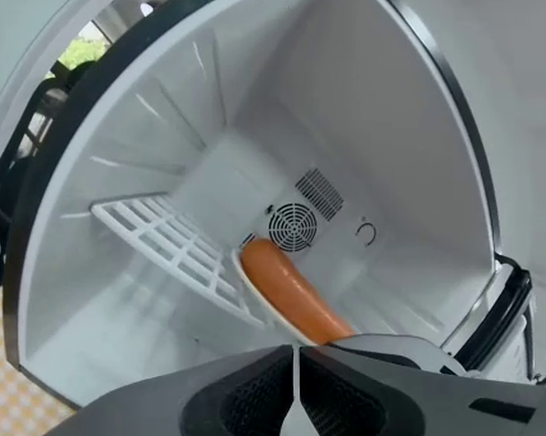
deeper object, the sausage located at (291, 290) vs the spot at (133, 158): the sausage located at (291, 290)
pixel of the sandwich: not in this picture
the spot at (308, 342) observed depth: 16 centimeters
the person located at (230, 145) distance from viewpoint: not found
